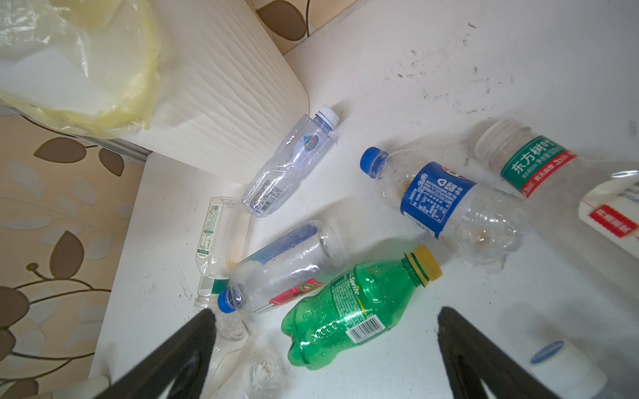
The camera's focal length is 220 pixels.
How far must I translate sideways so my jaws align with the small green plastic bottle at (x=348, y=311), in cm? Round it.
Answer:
2 cm right to line up with the small green plastic bottle at (x=348, y=311).
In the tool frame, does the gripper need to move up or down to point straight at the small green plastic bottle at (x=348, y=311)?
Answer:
In the end effector's frame, the vertical direction toward the small green plastic bottle at (x=348, y=311) is down.
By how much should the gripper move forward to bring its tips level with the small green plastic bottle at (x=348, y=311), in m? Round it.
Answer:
Close to 0.07 m.
